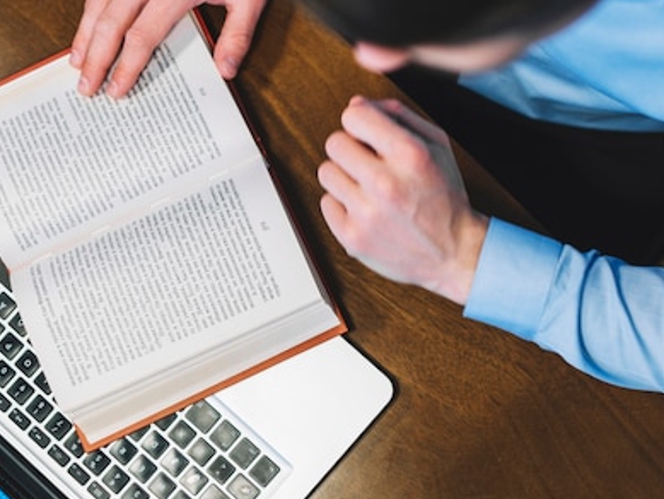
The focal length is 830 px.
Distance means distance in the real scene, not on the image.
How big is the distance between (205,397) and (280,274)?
13 centimetres

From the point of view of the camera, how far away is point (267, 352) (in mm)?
745

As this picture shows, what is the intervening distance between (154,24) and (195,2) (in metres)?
0.05

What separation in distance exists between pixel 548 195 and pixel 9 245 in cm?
60

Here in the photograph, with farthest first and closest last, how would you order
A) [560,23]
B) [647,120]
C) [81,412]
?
1. [647,120]
2. [81,412]
3. [560,23]

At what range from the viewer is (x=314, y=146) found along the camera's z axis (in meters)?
0.79

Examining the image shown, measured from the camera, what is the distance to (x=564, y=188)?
3.21ft

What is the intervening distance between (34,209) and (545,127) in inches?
21.9

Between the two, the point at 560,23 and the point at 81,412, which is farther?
the point at 81,412

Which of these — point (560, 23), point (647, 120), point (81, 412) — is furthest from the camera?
point (647, 120)

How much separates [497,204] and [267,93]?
243 millimetres

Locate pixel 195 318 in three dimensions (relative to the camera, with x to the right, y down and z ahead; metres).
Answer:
(-0.12, 0.06, 0.73)

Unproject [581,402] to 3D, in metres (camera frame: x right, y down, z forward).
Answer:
(0.23, 0.14, 0.77)

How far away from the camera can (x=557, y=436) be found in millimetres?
760

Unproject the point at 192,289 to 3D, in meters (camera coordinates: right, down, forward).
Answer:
(-0.12, 0.04, 0.73)

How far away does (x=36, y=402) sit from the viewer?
0.76 m

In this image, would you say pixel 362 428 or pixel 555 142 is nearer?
pixel 362 428

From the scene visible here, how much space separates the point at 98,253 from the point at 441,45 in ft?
1.37

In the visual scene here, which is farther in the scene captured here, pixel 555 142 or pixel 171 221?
pixel 555 142

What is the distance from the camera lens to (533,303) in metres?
0.74

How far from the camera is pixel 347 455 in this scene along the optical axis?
76cm

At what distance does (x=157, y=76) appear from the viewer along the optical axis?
77 cm

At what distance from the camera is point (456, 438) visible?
0.76m
